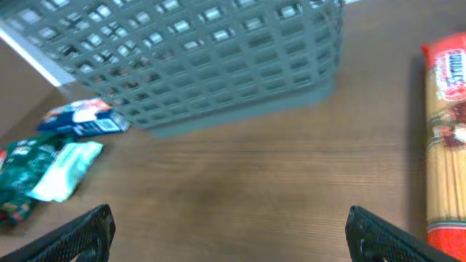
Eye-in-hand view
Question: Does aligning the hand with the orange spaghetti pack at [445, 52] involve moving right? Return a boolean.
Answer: True

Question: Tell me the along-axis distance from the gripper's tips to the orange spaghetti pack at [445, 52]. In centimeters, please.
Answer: 20.2 centimeters.

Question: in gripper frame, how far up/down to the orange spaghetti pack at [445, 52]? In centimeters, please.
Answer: 4.2 centimeters up.

